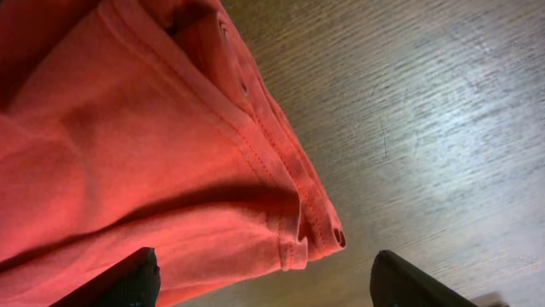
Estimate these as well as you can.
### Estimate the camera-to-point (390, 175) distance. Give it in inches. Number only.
6.8

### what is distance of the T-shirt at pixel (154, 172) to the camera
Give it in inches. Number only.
6.3

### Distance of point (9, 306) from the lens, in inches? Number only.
8.0

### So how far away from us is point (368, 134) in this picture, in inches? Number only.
6.3

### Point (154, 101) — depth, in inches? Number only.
5.6

